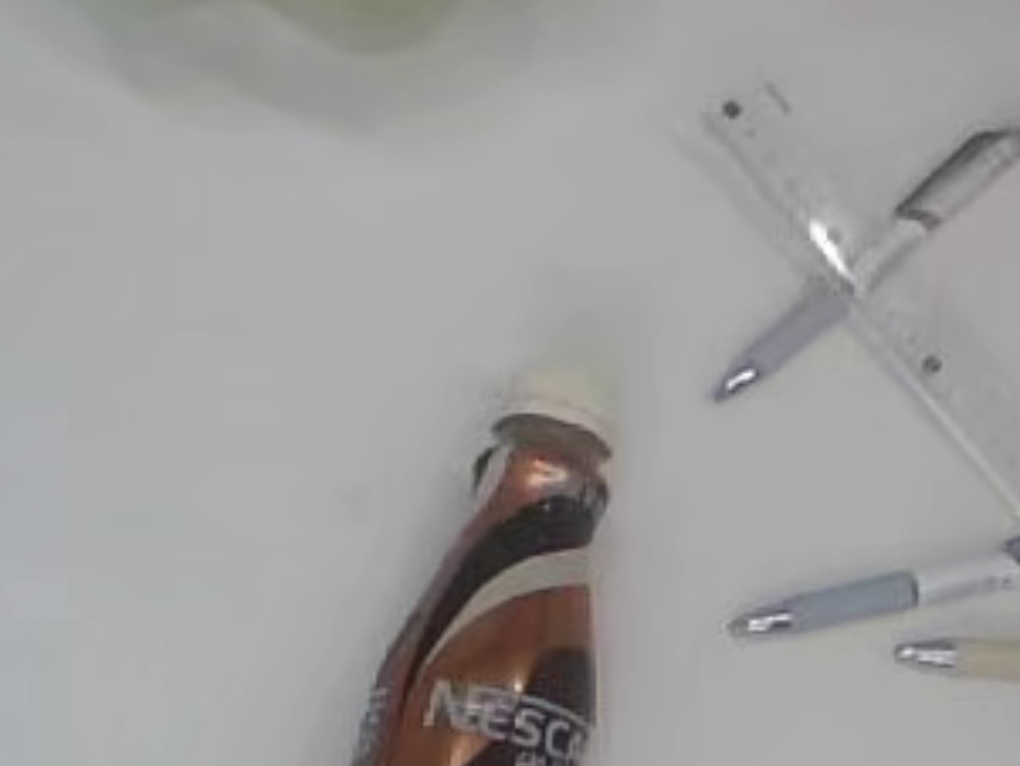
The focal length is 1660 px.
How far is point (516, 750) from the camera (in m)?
0.407
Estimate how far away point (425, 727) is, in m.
0.406
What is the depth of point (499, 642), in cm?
41.6
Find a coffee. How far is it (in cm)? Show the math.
Position in the image: (499, 706)
Edge pixels: (387, 651), (595, 700)
Size in pixels = √((595 - 387)² + (700 - 651)²) = 214 px
Actual size ≈ 5.4 cm
Depth = focal length × actual size / size in pixels = 1660 × 5.4 / 214 = 41.9 cm
